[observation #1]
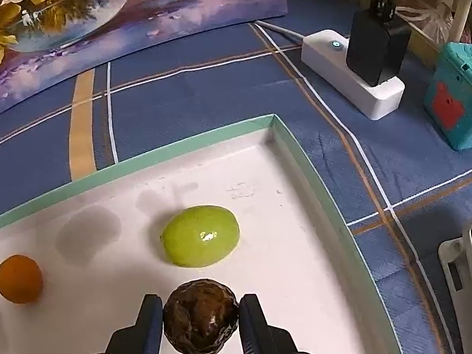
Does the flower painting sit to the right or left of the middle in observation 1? left
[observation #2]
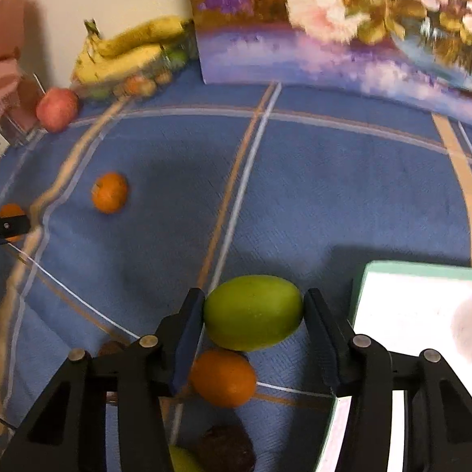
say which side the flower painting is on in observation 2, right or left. right
